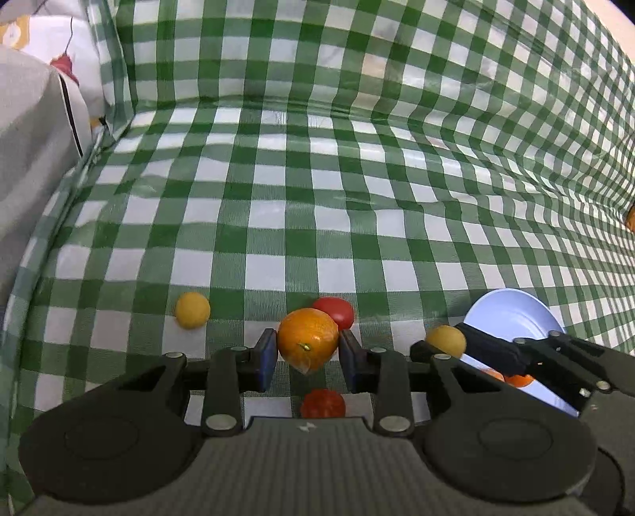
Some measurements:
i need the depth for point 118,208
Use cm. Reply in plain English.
It's roughly 23.9 cm from the lens.
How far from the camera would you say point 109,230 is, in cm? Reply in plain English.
Around 22.6 cm.
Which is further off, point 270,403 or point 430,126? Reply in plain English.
Probably point 430,126.
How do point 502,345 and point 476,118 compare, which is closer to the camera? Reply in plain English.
That's point 502,345.
